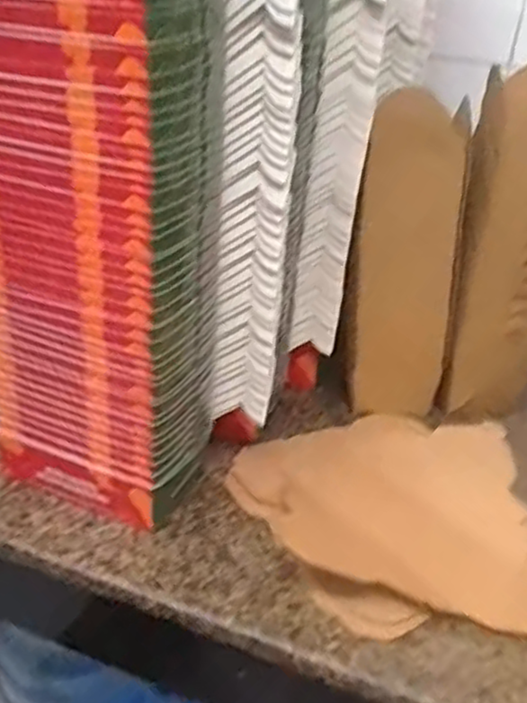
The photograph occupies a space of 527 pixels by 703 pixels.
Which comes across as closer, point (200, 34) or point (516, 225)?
point (200, 34)

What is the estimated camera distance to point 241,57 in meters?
0.54

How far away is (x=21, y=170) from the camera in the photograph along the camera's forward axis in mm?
518

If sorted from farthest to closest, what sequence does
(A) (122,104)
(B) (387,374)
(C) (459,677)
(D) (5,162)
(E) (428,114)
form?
(B) (387,374), (E) (428,114), (C) (459,677), (D) (5,162), (A) (122,104)

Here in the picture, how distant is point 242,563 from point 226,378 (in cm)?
16.9

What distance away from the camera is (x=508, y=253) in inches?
30.07

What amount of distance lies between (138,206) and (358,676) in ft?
1.30

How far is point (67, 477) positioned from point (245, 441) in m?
0.20

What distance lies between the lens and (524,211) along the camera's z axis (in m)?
0.74

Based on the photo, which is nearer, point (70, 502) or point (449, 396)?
point (70, 502)

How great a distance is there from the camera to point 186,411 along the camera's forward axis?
0.63 metres

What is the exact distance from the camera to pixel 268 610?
609mm

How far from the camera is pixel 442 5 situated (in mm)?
878

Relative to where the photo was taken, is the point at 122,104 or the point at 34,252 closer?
the point at 122,104

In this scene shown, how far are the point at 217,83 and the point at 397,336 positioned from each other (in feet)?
1.33

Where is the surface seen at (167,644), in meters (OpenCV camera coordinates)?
(-0.144, 0.439, 1.108)

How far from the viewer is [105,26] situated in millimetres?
438

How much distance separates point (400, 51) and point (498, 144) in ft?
0.55

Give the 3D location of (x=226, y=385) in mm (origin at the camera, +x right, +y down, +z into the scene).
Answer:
(-36, 32, 698)

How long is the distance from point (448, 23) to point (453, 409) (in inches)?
19.42

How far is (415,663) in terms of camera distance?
580mm

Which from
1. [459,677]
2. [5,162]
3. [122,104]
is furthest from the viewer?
[459,677]

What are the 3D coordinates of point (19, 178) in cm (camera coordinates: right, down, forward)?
(-18.4, -13.0, 52.5)
